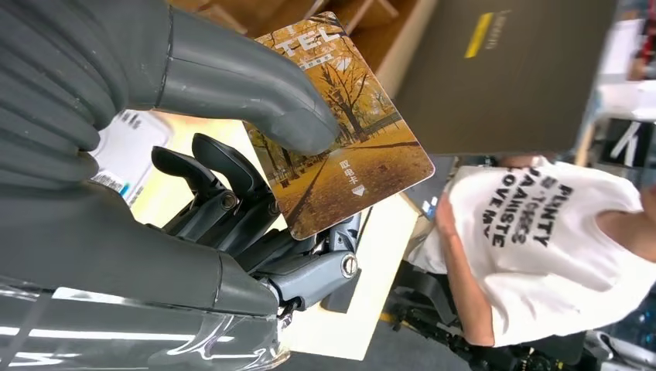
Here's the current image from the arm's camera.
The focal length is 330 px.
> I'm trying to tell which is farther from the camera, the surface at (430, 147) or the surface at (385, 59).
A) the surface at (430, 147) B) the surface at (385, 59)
A
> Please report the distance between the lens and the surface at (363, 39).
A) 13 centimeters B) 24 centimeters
B
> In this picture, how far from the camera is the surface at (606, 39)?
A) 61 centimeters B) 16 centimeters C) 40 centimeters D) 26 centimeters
D
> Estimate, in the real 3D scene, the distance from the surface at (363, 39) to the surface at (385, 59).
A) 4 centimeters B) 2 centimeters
A
